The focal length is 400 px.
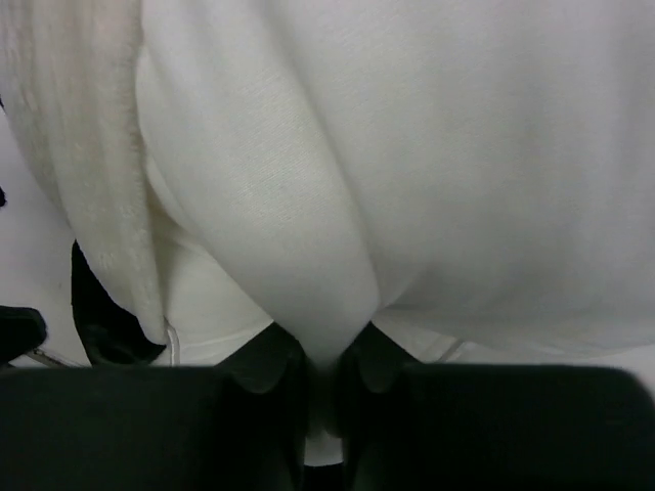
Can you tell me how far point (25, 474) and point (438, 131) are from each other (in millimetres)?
86

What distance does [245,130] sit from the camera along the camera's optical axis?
0.080 meters

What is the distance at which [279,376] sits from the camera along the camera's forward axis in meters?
0.070

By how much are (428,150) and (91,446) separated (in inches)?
3.14

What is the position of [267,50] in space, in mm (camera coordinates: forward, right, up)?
(77, -11, 39)

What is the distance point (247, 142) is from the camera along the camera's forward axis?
80mm

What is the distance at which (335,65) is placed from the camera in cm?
7.8

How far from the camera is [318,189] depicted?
8.3cm

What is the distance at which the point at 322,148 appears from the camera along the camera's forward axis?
0.273 ft

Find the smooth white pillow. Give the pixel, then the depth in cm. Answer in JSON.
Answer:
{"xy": [409, 153], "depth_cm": 8.7}

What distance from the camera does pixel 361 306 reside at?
9.4 centimetres

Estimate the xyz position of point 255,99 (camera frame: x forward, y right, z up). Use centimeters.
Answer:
(7.9, -1.3, 3.0)

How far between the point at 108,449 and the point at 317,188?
62 mm

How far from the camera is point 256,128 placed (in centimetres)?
8.0

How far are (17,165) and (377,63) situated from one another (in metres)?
0.266
